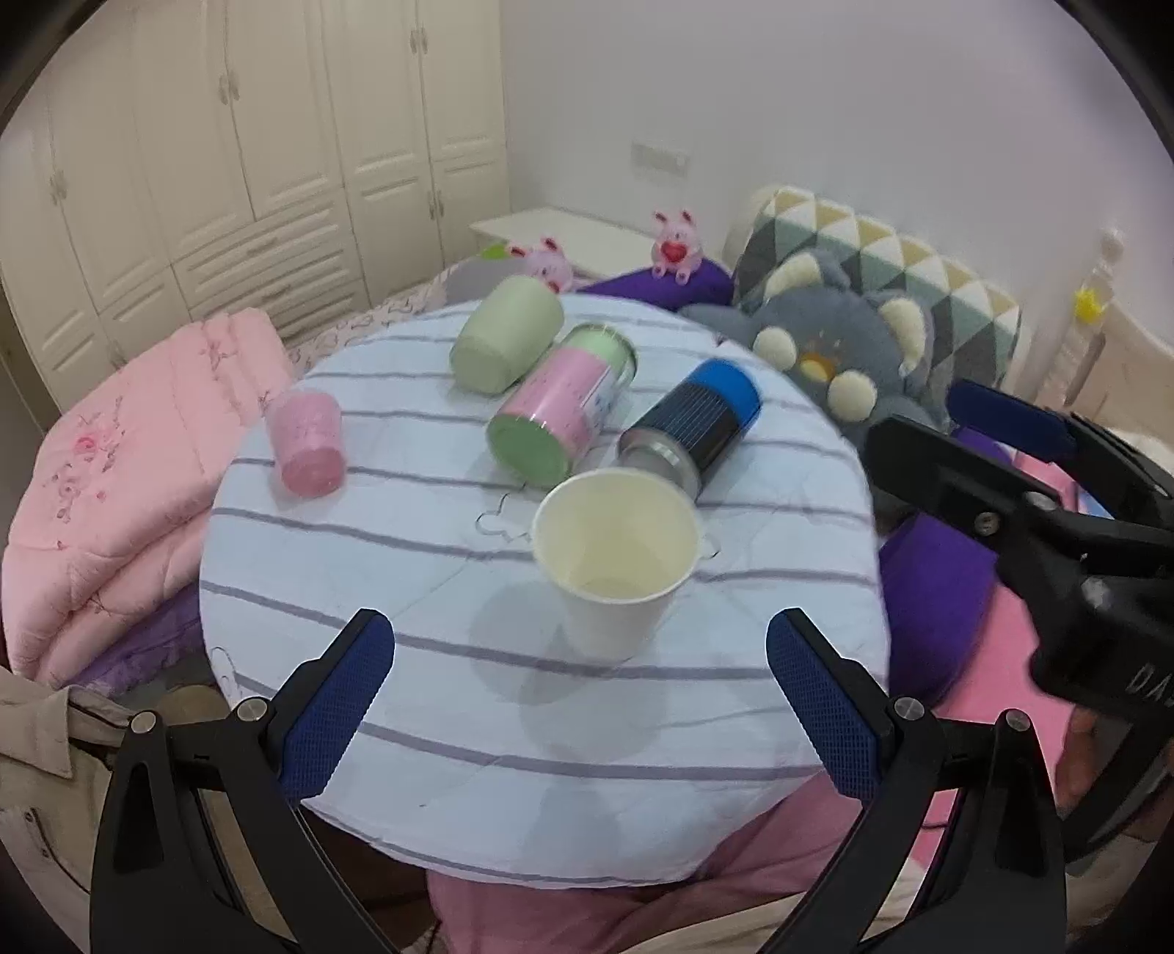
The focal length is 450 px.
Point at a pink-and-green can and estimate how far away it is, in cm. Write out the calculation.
Position in the image: (560, 410)
Opposite edges: (528, 375), (600, 429)
Size in pixels = √((600 - 528)² + (429 - 375)²) = 90 px
Physical size ≈ 6.4 cm
Distance = focal length · physical size / size in pixels = 450 · 6.4 / 90 = 32.0 cm
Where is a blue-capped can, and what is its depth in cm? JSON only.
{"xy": [694, 425], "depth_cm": 28.1}
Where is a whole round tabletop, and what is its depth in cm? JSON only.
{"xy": [308, 557], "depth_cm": 27.9}
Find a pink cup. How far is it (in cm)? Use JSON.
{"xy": [304, 439], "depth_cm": 29.0}
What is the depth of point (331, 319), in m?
1.717
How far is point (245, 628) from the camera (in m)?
0.237
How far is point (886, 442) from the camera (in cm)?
8.7
